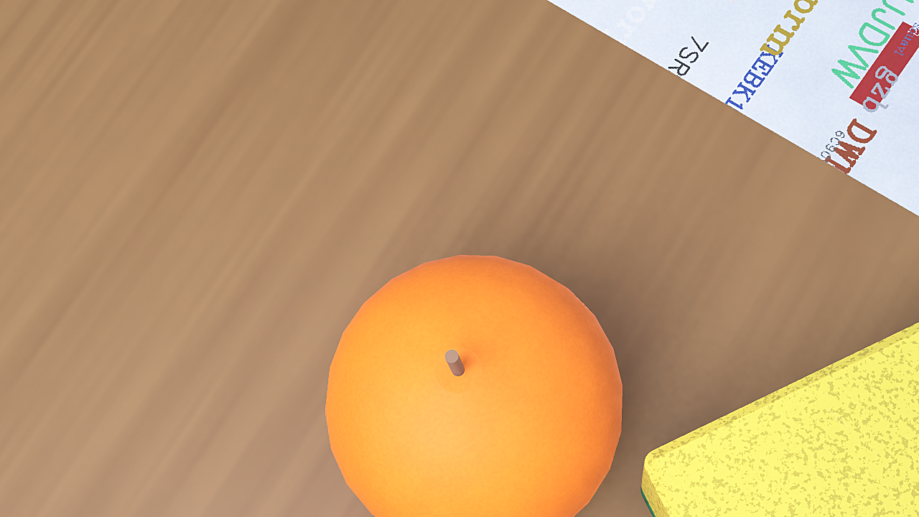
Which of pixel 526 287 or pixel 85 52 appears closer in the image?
pixel 526 287

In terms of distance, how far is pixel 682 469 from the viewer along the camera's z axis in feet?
0.798

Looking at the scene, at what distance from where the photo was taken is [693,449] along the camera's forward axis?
244 millimetres

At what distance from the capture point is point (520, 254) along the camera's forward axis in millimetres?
301

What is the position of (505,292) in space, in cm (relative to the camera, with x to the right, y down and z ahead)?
(0.9, 0.7, 24.3)

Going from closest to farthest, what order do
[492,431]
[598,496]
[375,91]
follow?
[492,431], [598,496], [375,91]

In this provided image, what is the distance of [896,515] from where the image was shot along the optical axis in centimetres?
23.6

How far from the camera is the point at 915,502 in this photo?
9.29 inches

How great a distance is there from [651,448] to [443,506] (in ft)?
0.216

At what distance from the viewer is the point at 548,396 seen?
235 mm

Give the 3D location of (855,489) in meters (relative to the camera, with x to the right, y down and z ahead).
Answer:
(0.076, 0.044, 0.238)

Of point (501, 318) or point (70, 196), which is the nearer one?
point (501, 318)

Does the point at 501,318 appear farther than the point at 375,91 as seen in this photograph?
No

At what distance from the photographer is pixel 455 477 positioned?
233mm

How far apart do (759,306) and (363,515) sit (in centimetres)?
10.4

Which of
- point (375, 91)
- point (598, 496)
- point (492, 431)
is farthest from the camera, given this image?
point (375, 91)

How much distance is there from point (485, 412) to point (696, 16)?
135mm

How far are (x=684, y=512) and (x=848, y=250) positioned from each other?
8.7 cm

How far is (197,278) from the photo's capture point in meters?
0.309

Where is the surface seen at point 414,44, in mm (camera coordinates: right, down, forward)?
(-12, -56, 324)

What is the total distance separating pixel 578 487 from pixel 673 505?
0.061 ft

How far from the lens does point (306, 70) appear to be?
1.066ft

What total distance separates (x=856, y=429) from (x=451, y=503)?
8.0 cm
